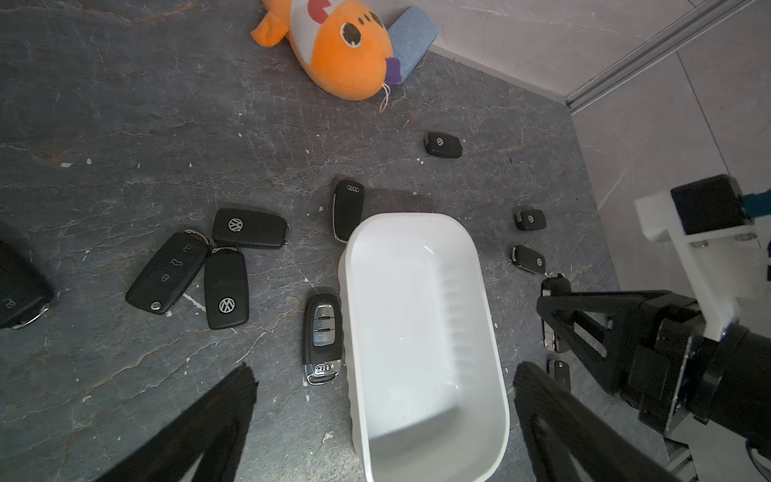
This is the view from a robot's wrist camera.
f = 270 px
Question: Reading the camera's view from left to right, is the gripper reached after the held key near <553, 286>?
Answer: no

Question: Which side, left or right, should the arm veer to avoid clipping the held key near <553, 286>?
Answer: left

